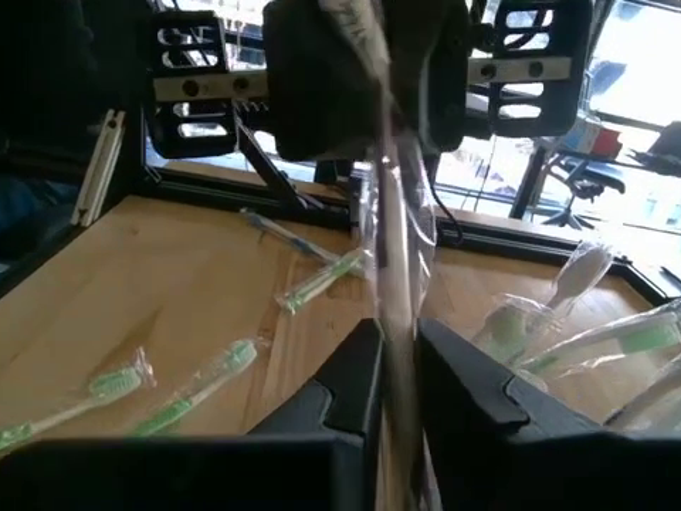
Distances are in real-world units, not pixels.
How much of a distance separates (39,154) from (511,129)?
0.638 m

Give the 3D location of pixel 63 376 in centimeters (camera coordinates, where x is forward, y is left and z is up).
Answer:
(32.3, 19.1, -8.4)

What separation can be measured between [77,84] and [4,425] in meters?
0.491

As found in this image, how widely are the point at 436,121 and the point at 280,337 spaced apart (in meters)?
0.282

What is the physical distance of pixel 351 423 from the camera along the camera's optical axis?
6.0cm

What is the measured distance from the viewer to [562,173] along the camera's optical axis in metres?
2.953

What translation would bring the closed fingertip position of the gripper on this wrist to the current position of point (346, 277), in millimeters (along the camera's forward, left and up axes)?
(417, 7, -7)

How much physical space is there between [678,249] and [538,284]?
3374 millimetres

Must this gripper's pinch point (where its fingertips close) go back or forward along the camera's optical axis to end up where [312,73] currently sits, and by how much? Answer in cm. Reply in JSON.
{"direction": "forward", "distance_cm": 4.2}

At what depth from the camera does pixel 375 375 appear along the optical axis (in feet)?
0.250

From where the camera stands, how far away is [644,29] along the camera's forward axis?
3.095 metres

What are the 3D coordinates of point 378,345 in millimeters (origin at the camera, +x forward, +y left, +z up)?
(88, -7, -17)

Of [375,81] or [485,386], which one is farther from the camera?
[375,81]

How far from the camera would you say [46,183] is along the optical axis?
2.030 feet

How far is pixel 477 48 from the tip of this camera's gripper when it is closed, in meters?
0.131

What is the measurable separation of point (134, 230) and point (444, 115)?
1.481ft

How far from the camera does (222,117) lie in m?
0.195

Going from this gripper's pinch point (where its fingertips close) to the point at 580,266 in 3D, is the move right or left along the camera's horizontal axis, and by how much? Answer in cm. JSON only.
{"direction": "right", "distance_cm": 10.5}

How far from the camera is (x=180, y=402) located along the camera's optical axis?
0.319 metres

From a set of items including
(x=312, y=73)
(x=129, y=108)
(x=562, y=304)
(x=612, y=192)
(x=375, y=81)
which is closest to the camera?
(x=375, y=81)

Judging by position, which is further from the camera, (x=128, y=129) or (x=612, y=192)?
(x=612, y=192)

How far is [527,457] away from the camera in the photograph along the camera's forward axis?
0.165 ft

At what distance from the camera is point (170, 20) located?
17.5 centimetres

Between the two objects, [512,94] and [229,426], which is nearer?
[512,94]

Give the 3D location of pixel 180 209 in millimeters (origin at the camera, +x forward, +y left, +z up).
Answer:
(601, 205, 60)

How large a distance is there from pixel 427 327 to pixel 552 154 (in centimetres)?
270.0

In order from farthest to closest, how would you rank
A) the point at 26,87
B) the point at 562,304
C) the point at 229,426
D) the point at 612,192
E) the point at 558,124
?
1. the point at 612,192
2. the point at 26,87
3. the point at 229,426
4. the point at 562,304
5. the point at 558,124
